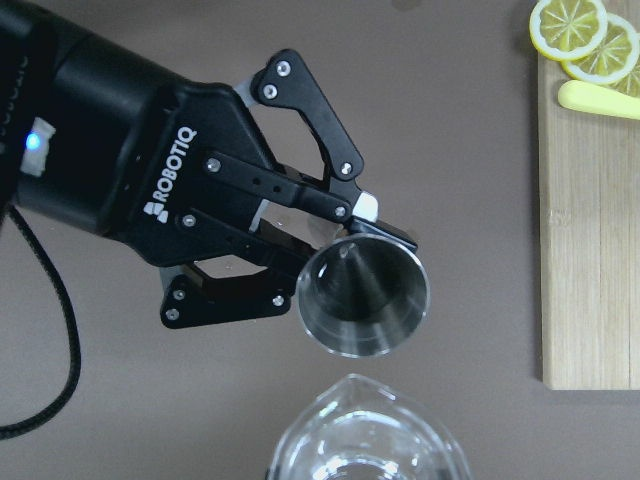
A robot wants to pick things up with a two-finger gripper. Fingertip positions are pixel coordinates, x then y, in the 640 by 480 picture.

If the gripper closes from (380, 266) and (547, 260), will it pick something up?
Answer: No

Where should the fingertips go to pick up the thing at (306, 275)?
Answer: [[278, 287], [449, 289]]

